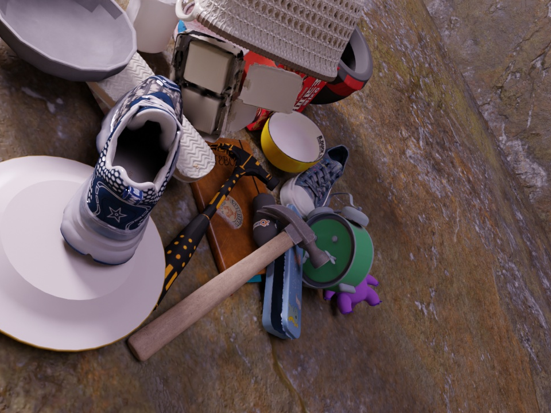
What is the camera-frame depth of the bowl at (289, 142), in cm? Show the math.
Edges: (260, 142), (325, 142)
Physical size parallel to the image plane ≈ 11.6 cm
Size in the image = 325 - 260 = 65 px
Focal length ≈ 530 px
Distance from the camera = focal length · physical size / size in the image = 530 · 11.6 / 65 = 94.6 cm
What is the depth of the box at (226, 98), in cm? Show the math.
Edges: (171, 79), (302, 79)
Physical size parallel to the image plane ≈ 19.1 cm
Size in the image = 302 - 171 = 131 px
Distance from the camera = focal length · physical size / size in the image = 530 · 19.1 / 131 = 77.3 cm
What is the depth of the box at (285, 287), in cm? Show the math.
Edges: (295, 245), (291, 339)
Physical size parallel to the image plane ≈ 14.1 cm
Size in the image = √((295 - 291)² + (339 - 245)²) = 94 px
Distance from the camera = focal length · physical size / size in the image = 530 · 14.1 / 94 = 79.5 cm
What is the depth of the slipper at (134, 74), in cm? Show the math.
Edges: (115, 74), (195, 181)
Physical size parallel to the image plane ≈ 18.3 cm
Size in the image = √((195 - 115)² + (181 - 74)²) = 134 px
Distance from the camera = focal length · physical size / size in the image = 530 · 18.3 / 134 = 72.4 cm
